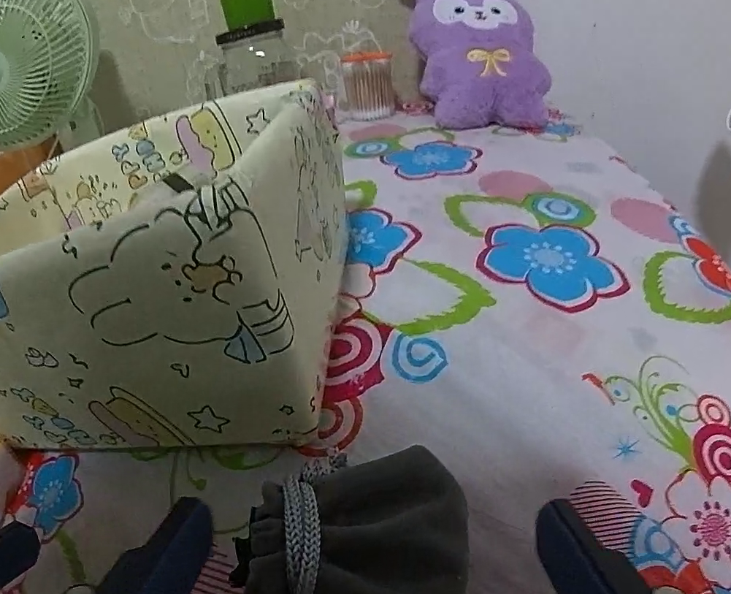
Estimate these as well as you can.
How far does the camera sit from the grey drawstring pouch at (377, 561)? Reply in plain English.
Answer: The camera is separated from the grey drawstring pouch at (377, 561) by 8.6 cm.
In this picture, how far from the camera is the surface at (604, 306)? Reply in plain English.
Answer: Looking through the camera, the surface at (604, 306) is about 19.2 cm away.
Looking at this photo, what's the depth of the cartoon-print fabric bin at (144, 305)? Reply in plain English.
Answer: The depth of the cartoon-print fabric bin at (144, 305) is 10.9 cm.
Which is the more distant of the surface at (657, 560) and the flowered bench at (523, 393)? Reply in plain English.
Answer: Between the surface at (657, 560) and the flowered bench at (523, 393), the greater distance from the camera belongs to the flowered bench at (523, 393).
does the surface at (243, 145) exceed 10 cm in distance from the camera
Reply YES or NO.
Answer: YES
